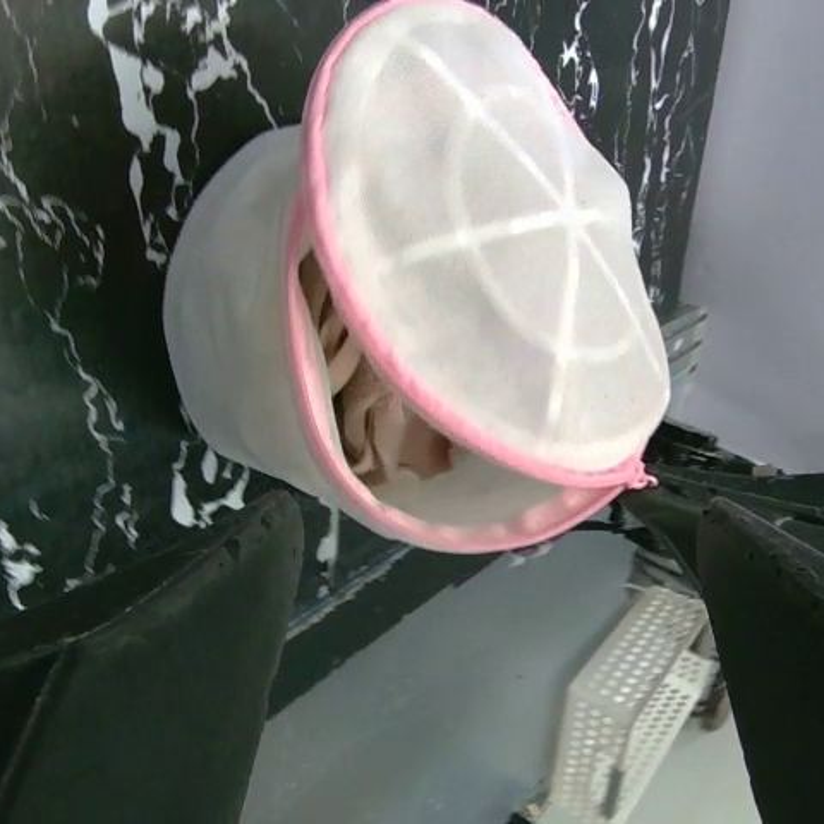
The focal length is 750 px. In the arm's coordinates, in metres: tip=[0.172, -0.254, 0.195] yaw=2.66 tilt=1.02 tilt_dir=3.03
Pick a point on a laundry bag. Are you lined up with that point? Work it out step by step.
Laundry bag: pixel (412, 327)
Spot straight below the gripper: (25, 304)
Error right in the image ≈ 0.038 m
Error up in the image ≈ 0.011 m, after correcting for the viewing angle (in raw pixels, the point is below the landing spot)
Image right, in the arm's axes = (cos(yaw), sin(yaw)) = (cos(2.66), sin(2.66)) = (-0.886, 0.463)
Image up, in the arm's axes = (-sin(yaw), cos(yaw)) = (-0.463, -0.886)
Move = error right * image right + error up * image up = 0.038 * (-0.886, 0.463) + 0.011 * (-0.463, -0.886) = (-0.039, 0.008) m
New position = tip + move = (0.172, -0.254) + (-0.039, 0.008) = (0.133, -0.246) m
Distance to move = sqrt((-0.039)^2 + 0.008^2) = 0.040 m
Lined up (within 0.02 m)? 0.040 >= 0.02, so no
